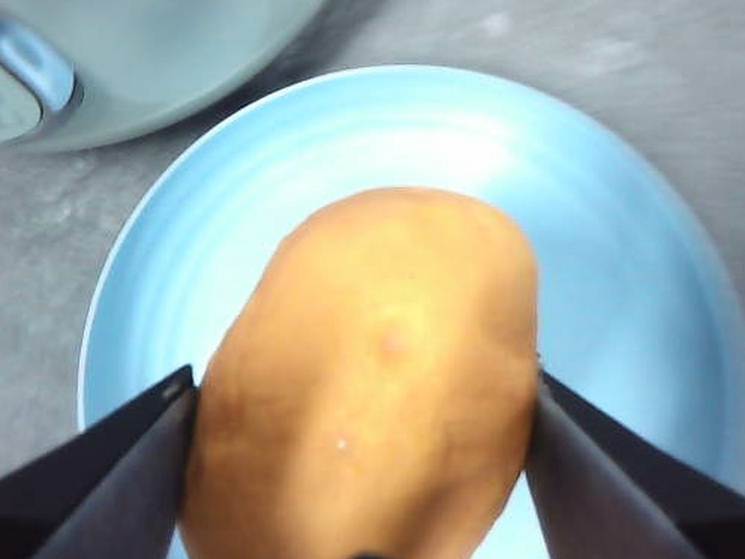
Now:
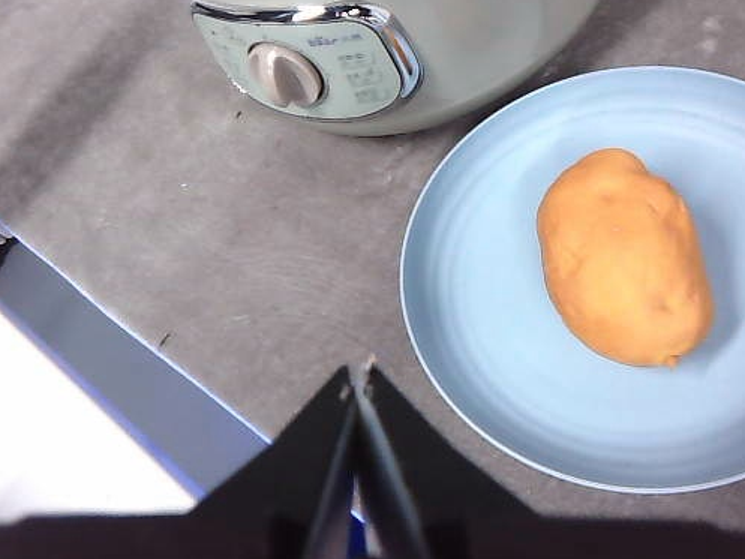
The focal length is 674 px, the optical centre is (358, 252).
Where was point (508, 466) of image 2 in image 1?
out of view
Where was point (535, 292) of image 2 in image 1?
hidden
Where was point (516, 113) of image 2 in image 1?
[246, 127]
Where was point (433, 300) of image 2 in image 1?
hidden
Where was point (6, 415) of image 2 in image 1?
out of view
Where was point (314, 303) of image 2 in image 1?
out of view
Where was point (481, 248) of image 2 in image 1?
[210, 330]
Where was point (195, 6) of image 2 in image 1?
out of view
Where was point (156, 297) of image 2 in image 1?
out of view
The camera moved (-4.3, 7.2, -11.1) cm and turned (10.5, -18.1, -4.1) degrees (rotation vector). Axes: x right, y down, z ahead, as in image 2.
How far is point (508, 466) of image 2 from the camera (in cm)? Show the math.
In image 1: out of view, so can't triangulate
Estimated depth ≈ 29.8 cm
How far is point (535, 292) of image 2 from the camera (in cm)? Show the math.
In image 1: hidden, so can't triangulate
Estimated depth ≈ 32.4 cm
